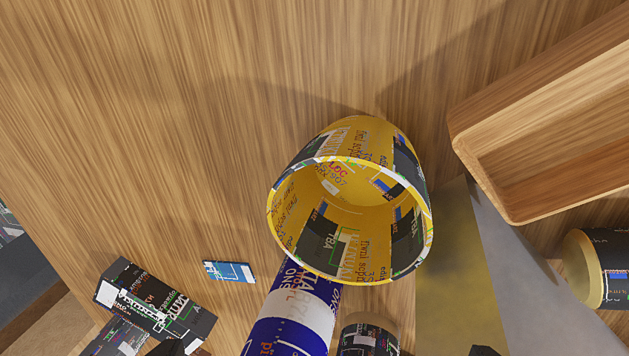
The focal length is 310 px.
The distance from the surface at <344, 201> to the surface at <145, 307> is 323 millimeters.
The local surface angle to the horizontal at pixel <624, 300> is 1 degree.
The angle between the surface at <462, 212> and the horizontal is 90 degrees.
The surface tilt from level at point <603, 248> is 74 degrees.
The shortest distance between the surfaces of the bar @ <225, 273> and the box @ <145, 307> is 78 millimeters.
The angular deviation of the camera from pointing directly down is 36 degrees.
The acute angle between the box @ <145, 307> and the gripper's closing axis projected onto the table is 33 degrees.
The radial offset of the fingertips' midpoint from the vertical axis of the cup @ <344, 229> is 20 millimeters.
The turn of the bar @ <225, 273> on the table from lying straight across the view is 12 degrees.
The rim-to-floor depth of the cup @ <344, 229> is 74 millimeters.
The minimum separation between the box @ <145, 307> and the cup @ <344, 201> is 287 millimeters.
